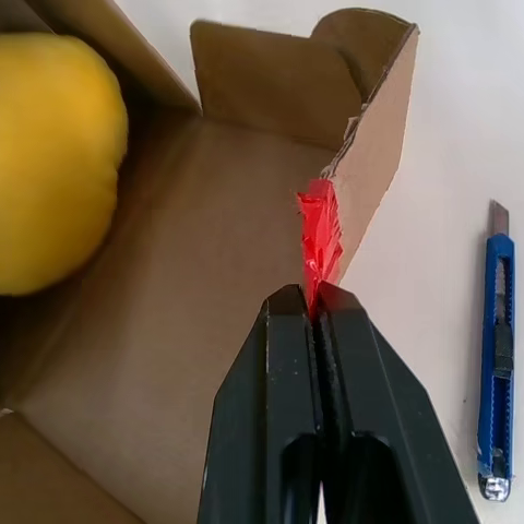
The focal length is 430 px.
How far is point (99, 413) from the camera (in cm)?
17.4
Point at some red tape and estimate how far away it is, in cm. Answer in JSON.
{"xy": [319, 215], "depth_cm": 8.3}
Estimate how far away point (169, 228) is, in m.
0.19
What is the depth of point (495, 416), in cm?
17.7
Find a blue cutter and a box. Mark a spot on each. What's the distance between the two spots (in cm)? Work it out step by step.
Blue cutter: at (496, 415), depth ≈ 17.7 cm
Box: at (108, 362), depth ≈ 17.9 cm
Gap across the image ≈ 16.3 cm
Depth gap = 17.9 - 17.7 = 0.2 cm
Distance = √(gap across the image² + depth gap²) = √(16.3² + 0.2²) = 16.3 cm
